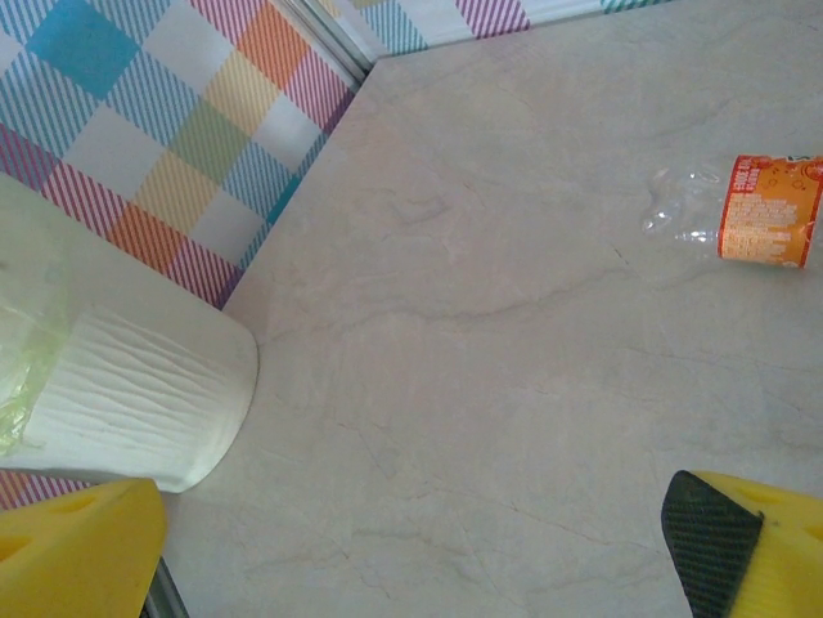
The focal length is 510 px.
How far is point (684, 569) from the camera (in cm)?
8.7
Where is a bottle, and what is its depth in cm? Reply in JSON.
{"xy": [750, 211], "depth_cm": 26.9}
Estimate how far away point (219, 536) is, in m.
0.497
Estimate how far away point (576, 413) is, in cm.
33.1
